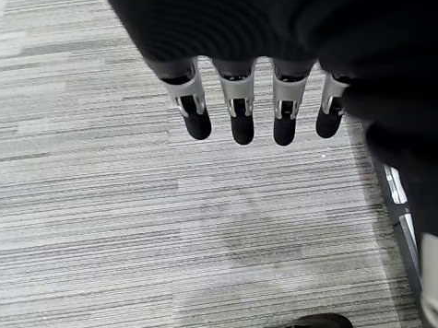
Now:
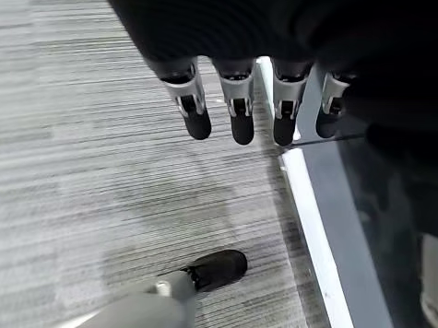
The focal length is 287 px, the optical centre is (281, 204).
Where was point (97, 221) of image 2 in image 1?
[208, 267]
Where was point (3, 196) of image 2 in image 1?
[135, 239]
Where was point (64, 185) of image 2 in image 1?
[184, 231]
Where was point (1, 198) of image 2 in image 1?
[133, 240]
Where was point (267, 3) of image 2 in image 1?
on the gripper
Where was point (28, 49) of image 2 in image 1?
[165, 114]
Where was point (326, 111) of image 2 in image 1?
on the gripper
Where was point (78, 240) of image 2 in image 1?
[192, 283]
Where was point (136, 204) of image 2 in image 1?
[243, 252]
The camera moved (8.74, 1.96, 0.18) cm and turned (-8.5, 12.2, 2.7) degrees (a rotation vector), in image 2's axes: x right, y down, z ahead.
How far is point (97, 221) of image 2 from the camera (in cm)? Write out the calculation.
Same point in image 1: (208, 267)
Lens distortion: small
Corrected for the turn = (208, 267) rotated by (8.5, -12.2, -2.7) degrees = (143, 232)
Parallax in x = 143 − 97 = 46 px
Pixels from centre = 143 − 281 = -138 px
Depth = (focal length × move right − pixels from centre × move ahead) ÷ parallax = (287 × 8.74 − (-138) × 0.18) ÷ 46 = (2508.38 − (-24.84)) ÷ 46 = 2533.22 ÷ 46 = 55.1 cm
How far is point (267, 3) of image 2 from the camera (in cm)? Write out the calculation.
Same point in image 1: it moves with the camera, so can't triangulate
Depth ≈ 5.5 cm
